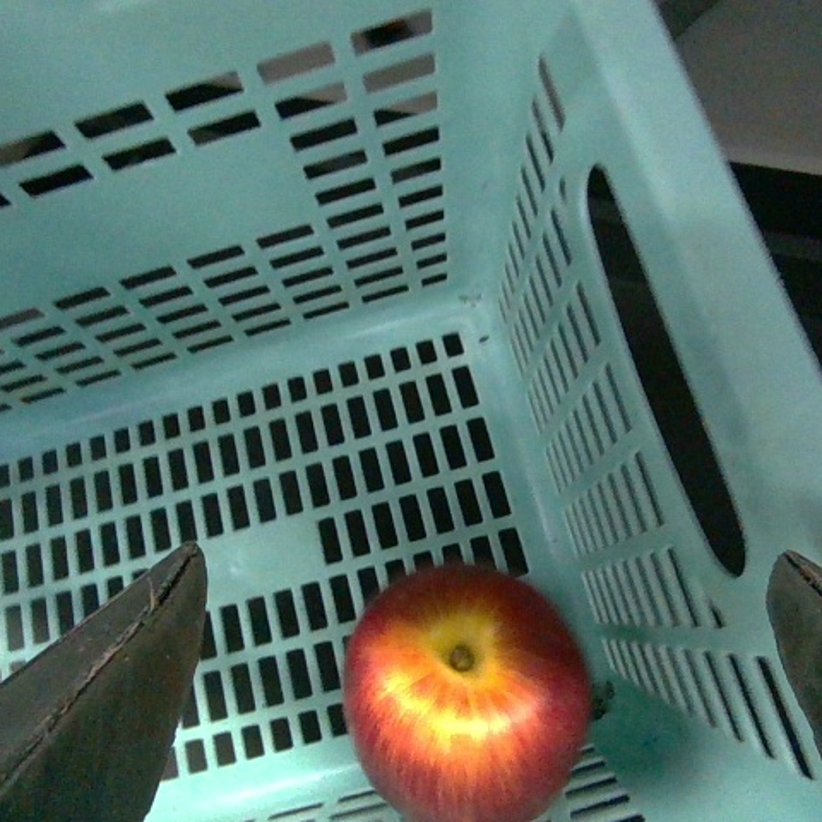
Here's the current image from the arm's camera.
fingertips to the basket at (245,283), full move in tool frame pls 8.6 centimeters to the left; 2.4 centimeters down; 20.1 centimeters forward.
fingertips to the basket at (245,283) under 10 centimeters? No.
